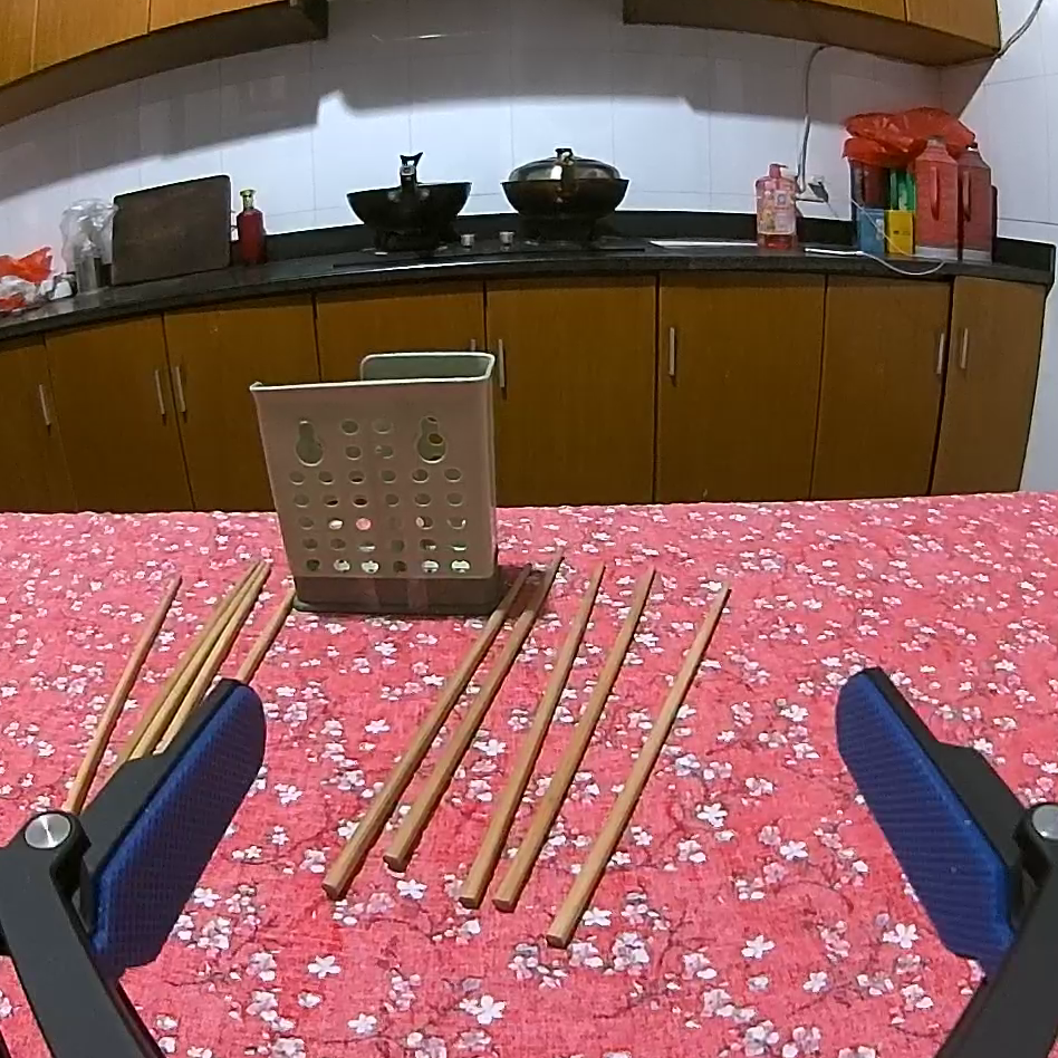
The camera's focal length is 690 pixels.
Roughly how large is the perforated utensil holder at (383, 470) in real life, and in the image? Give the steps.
True size ≈ 15.6 cm
Opposite edges: (371, 356), (382, 612)
Size in the image = √((382 - 371)² + (612 - 356)²) = 256 px
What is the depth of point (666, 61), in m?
1.784
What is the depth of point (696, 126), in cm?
186.1
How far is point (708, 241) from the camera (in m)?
1.973
